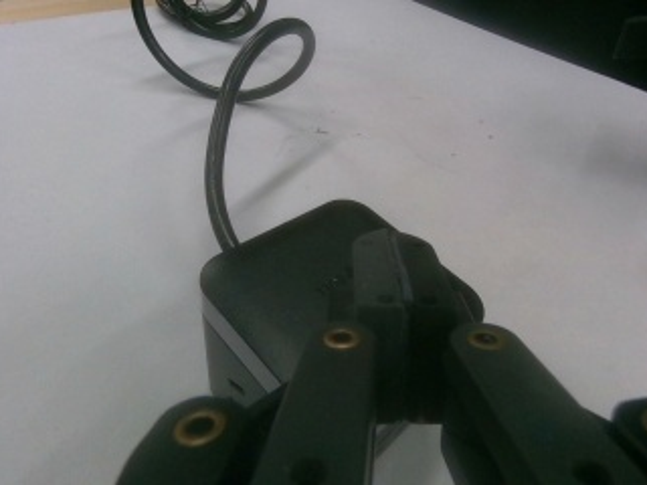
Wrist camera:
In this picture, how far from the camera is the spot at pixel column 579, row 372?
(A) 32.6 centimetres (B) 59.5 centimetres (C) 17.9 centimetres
C
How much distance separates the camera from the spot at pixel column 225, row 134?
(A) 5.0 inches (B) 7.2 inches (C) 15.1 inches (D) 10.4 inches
B
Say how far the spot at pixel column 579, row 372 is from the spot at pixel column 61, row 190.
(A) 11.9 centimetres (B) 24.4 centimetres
B
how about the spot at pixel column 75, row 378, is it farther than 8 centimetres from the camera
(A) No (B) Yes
B
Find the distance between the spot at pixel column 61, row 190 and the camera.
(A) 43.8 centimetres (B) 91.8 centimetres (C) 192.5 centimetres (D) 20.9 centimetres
D
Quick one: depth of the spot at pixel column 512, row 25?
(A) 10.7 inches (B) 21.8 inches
B
